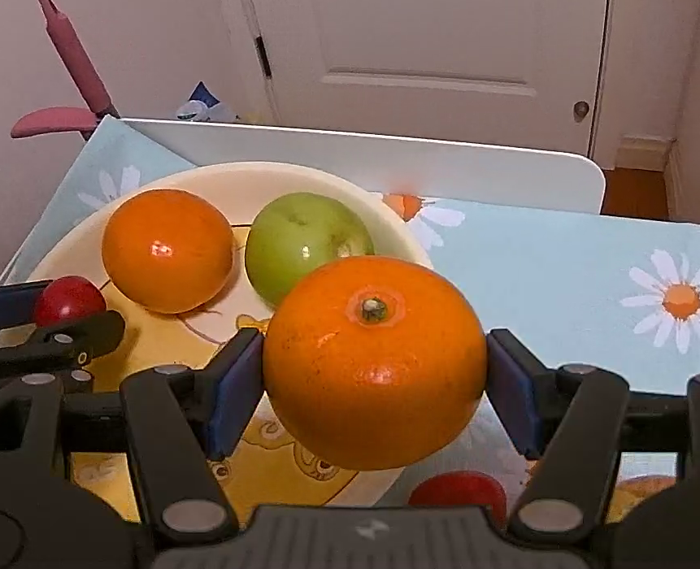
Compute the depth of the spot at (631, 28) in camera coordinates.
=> Along the camera's viewing axis, the spot at (631, 28) is 40.0 in out.
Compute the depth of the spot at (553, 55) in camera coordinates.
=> Along the camera's viewing axis, the spot at (553, 55) is 44.3 in out.
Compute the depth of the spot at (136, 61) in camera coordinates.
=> Along the camera's viewing axis, the spot at (136, 61) is 39.6 in out.
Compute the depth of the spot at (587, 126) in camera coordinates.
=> Along the camera's viewing axis, the spot at (587, 126) is 49.1 in out.
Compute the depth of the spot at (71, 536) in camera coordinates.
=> Along the camera's viewing axis, the spot at (71, 536) is 2.1 in out.
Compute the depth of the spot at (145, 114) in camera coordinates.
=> Along the camera's viewing axis, the spot at (145, 114) is 42.4 in out.
